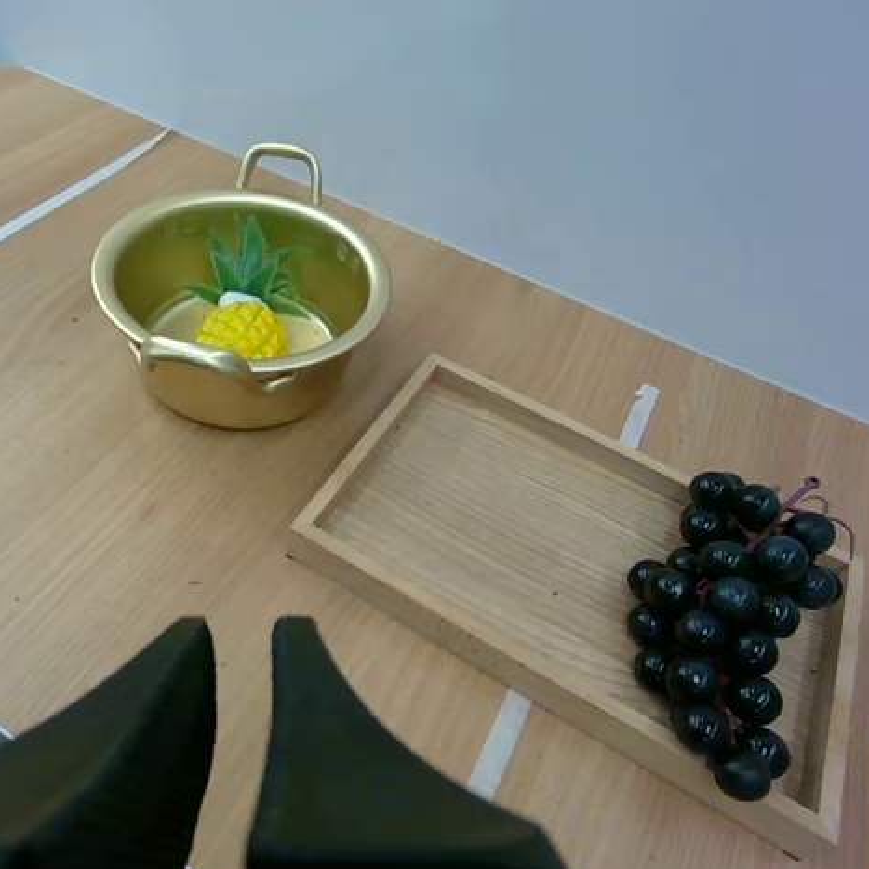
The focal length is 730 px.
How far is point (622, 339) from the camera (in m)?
0.514
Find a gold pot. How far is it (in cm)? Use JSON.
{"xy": [155, 252], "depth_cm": 44.5}
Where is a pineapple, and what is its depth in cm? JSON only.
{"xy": [254, 289], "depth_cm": 43.7}
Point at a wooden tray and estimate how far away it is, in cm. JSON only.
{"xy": [481, 516], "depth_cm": 39.0}
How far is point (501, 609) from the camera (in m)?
0.355
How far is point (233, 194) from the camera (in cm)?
45.3
